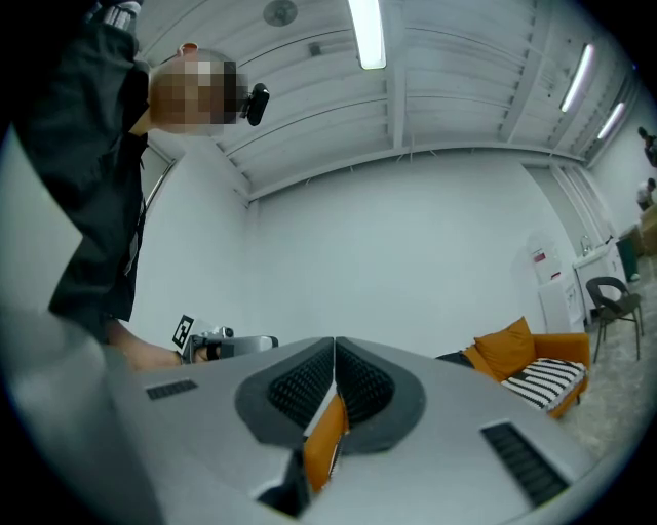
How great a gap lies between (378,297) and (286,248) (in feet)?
3.31

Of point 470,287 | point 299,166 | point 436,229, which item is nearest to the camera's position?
point 470,287

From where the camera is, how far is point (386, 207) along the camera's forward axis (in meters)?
1.45

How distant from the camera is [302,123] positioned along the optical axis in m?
1.24

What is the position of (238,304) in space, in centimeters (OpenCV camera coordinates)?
(-93.4, 40.3, 138.4)

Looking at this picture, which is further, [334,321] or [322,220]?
[322,220]

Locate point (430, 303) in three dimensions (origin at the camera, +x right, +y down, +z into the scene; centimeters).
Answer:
(76.2, 30.8, 107.7)

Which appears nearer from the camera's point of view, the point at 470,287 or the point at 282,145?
the point at 470,287

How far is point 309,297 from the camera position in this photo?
133.3 centimetres

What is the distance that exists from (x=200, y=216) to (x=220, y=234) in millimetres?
256

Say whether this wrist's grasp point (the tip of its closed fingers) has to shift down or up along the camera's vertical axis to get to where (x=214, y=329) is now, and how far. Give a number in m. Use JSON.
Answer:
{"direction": "down", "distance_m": 0.062}

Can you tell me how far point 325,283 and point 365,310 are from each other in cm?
40.7

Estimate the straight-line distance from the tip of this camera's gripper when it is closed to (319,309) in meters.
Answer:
1.22

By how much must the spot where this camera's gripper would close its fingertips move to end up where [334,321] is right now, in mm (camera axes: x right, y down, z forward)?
(19, 418, 1112)

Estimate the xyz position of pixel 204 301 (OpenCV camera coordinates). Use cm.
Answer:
(-102.1, 30.8, 102.0)

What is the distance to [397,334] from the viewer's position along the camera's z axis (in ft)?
3.50

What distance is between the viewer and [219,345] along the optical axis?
0.17 meters

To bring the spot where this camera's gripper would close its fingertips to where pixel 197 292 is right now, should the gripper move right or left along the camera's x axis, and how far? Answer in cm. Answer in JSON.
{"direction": "left", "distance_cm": 104.2}

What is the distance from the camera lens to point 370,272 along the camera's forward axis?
4.209ft

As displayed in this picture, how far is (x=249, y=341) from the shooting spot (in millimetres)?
167

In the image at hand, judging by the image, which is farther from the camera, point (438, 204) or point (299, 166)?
point (299, 166)

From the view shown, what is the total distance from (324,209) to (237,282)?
1.19 meters

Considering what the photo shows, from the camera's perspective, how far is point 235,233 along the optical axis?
1.54 m

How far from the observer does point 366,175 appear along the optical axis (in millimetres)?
1641

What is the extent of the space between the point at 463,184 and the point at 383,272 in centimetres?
141.6

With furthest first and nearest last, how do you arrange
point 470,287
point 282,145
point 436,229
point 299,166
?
point 299,166 → point 282,145 → point 436,229 → point 470,287

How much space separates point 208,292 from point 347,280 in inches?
46.44
